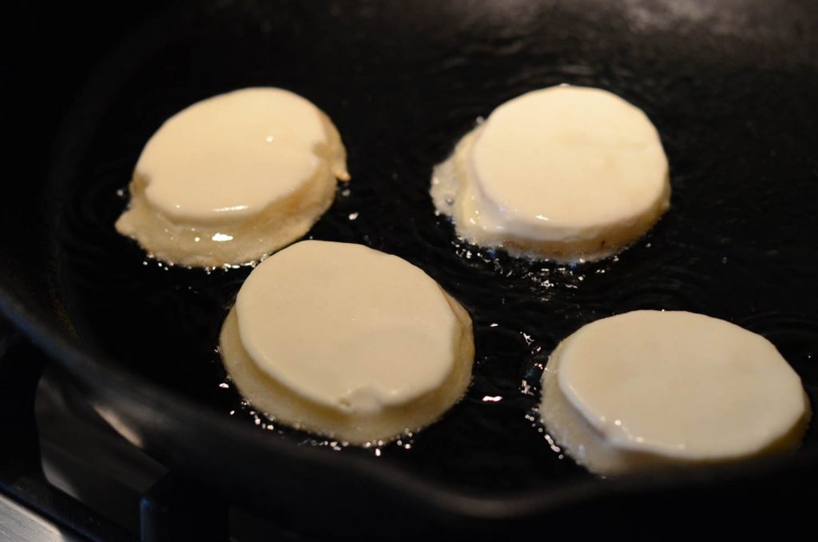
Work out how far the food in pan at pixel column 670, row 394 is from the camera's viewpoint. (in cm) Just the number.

33.3

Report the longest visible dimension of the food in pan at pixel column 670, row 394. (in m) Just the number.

0.064

